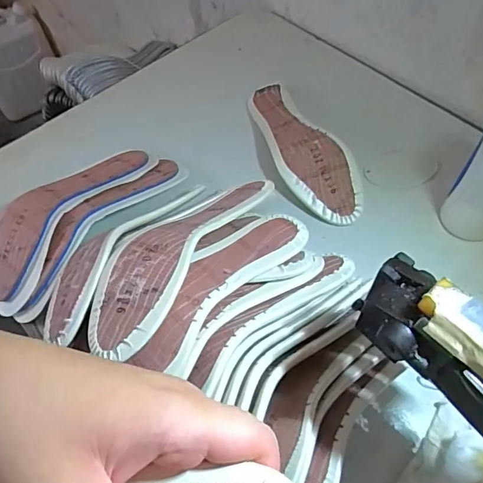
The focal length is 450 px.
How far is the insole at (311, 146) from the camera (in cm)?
51.9
